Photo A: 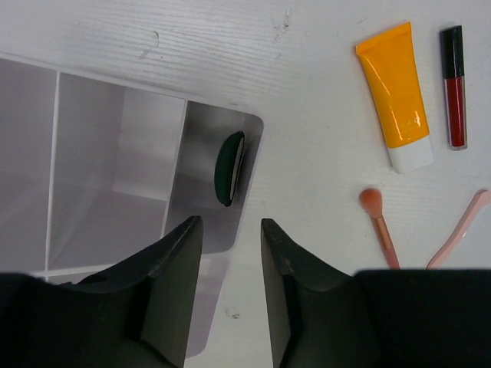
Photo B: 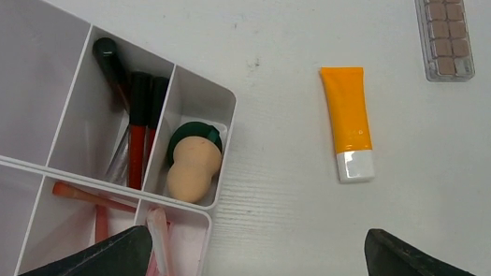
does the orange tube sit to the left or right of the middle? Right
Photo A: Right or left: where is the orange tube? Right
